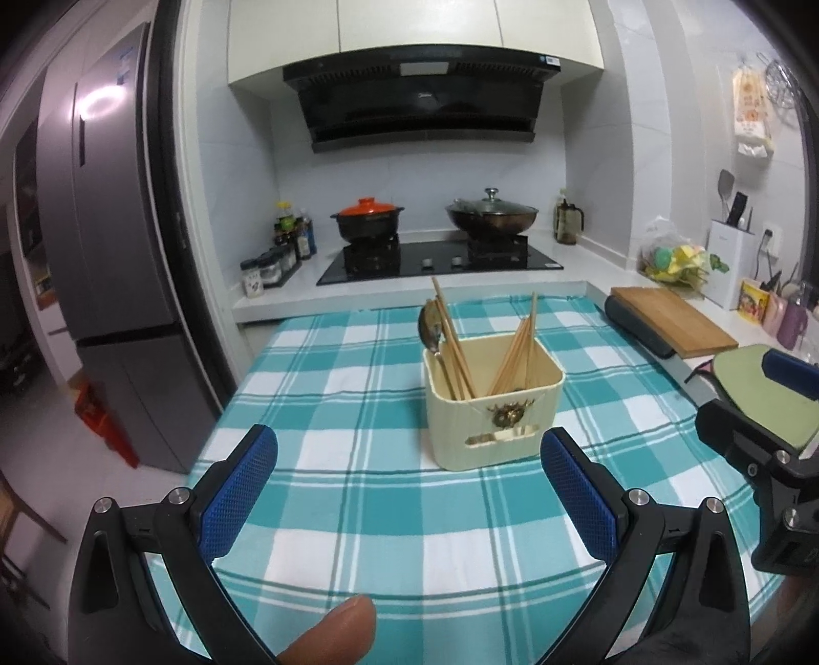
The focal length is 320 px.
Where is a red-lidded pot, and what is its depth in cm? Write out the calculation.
Position in the image: (371, 220)
Edges: (340, 235), (397, 206)
Span in pixels = sqrt((397 - 340)^2 + (235 - 206)^2) = 64 px
True span: about 20.8 cm
Depth = focal length * true span / span in pixels = 320 * 20.8 / 64 = 104.0 cm
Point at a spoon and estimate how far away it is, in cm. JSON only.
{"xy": [428, 329], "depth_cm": 40.0}
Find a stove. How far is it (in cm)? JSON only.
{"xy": [382, 259], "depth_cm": 100.4}
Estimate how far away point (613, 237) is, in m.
0.90
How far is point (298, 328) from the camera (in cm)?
78.2
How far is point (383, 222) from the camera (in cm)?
96.7
